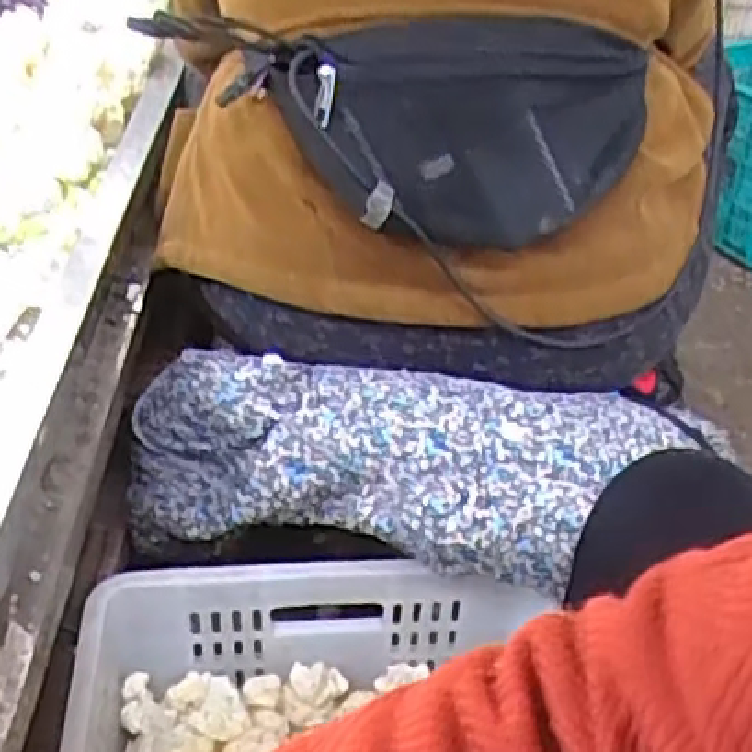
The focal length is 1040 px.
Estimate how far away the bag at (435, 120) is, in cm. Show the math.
Endpoints: (269, 92), (645, 92)
Actual size ≈ 25.3 cm
Apparent size = 645 - 269 = 376 px
Depth = focal length × actual size / apparent size = 1040 × 25.3 / 376 = 70.0 cm
